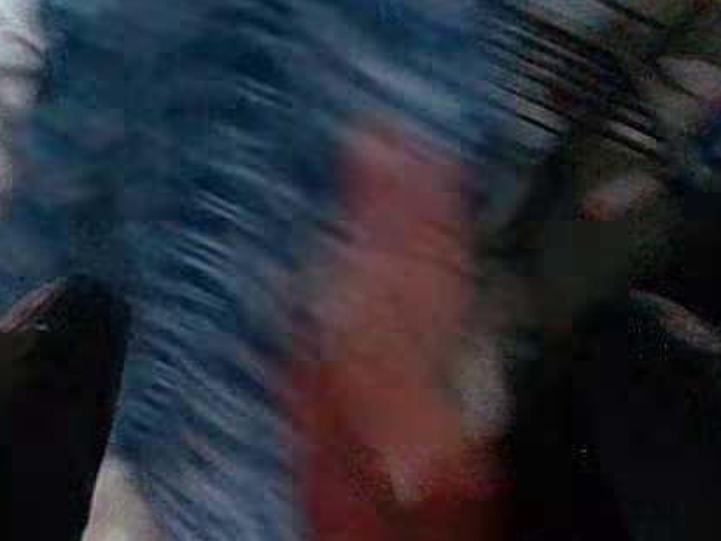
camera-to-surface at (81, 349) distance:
3.2 inches
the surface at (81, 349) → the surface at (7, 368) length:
0.5 inches
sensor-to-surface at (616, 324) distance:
3.8 inches
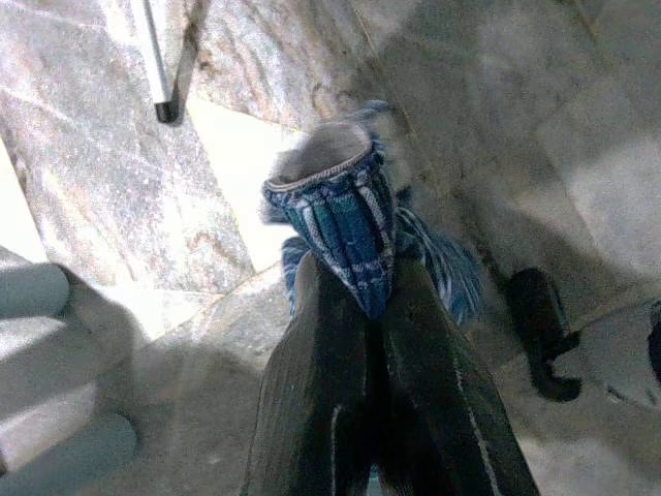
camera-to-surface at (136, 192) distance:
26.3 inches
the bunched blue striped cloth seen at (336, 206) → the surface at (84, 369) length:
29.4 inches
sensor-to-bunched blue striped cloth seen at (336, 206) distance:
2.7 inches
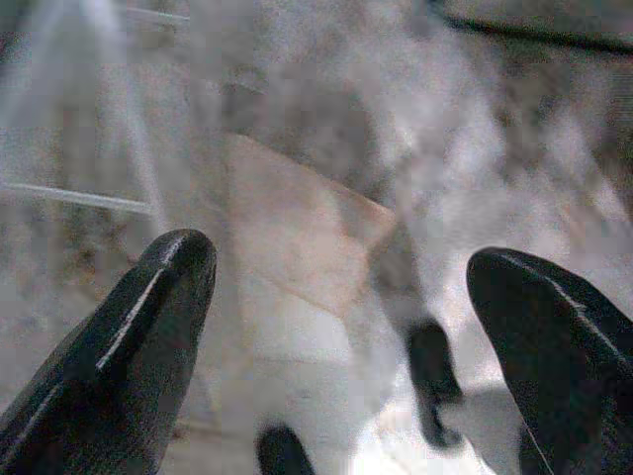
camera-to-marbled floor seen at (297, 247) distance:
26.5 inches
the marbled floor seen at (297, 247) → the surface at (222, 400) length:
10.4 inches
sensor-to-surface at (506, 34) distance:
33.1 inches
